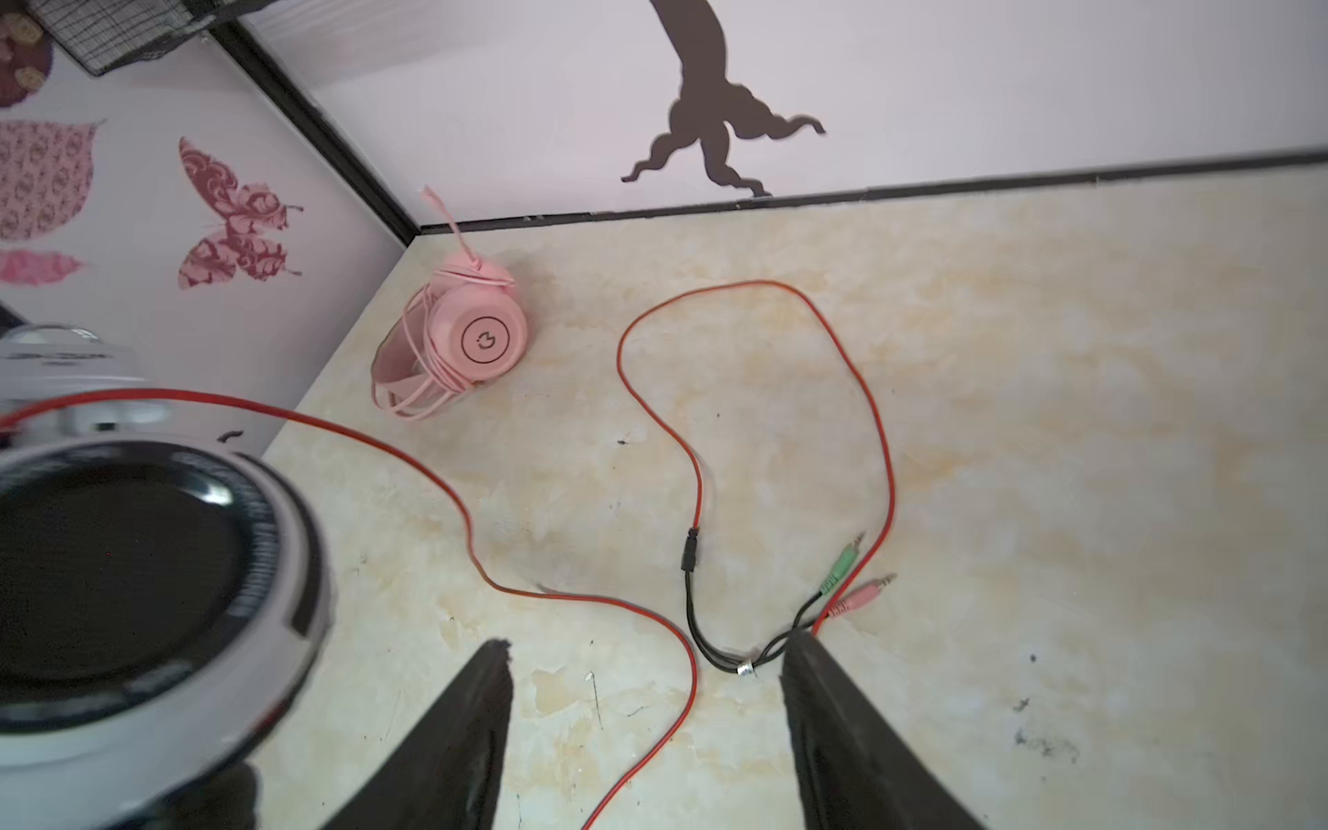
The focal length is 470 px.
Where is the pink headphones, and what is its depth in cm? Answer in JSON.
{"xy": [454, 341], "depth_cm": 48.5}
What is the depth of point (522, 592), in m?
0.398
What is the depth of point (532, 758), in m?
0.330
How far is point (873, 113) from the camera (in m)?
0.462
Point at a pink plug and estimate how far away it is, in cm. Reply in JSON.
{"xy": [869, 592], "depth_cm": 30.6}
